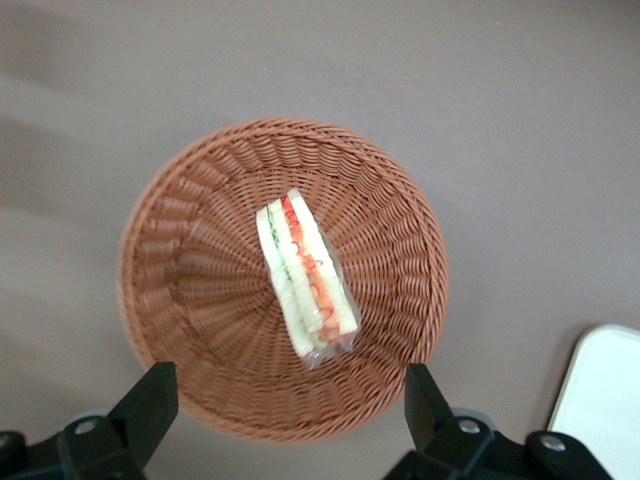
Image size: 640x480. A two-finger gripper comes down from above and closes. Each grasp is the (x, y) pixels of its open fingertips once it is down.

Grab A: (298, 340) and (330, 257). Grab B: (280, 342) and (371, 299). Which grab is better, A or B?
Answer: B

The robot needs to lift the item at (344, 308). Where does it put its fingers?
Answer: [[274, 319], [354, 279]]

